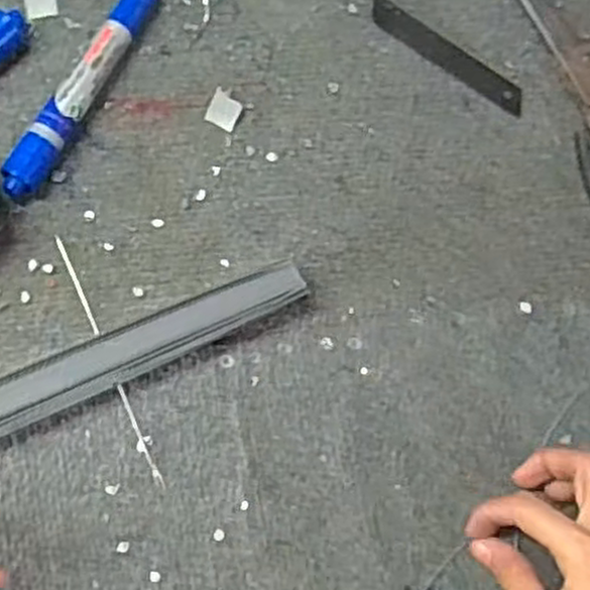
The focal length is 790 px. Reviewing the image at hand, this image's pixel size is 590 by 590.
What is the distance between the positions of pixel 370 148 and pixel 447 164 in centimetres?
4.3

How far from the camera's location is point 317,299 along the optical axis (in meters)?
0.419

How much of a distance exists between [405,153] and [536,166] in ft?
0.238

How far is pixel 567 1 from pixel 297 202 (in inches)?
7.70

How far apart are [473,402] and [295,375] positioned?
0.310 ft

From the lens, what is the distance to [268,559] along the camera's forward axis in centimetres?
38.4

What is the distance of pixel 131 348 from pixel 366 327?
124mm

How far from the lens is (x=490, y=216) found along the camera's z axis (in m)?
0.445

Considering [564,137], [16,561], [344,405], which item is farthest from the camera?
[564,137]

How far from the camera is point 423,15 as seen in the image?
46.4 centimetres

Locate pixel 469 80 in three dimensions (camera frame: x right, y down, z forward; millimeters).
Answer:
(95, -118, 461)

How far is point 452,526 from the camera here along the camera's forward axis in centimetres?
40.2

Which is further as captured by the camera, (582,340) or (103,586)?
(582,340)

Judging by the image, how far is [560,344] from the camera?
434 mm

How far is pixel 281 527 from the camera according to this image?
0.389m

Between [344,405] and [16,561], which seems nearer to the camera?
[16,561]

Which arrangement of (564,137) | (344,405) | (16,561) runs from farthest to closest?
1. (564,137)
2. (344,405)
3. (16,561)

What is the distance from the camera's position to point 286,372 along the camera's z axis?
406 mm

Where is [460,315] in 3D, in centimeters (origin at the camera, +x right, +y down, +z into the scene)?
(8.7, 1.1, 42.9)

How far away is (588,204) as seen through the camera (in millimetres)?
451

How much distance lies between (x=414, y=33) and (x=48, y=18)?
200 mm

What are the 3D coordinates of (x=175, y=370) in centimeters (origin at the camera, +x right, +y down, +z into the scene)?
(-6.1, 3.9, 39.5)

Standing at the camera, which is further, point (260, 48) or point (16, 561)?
point (260, 48)
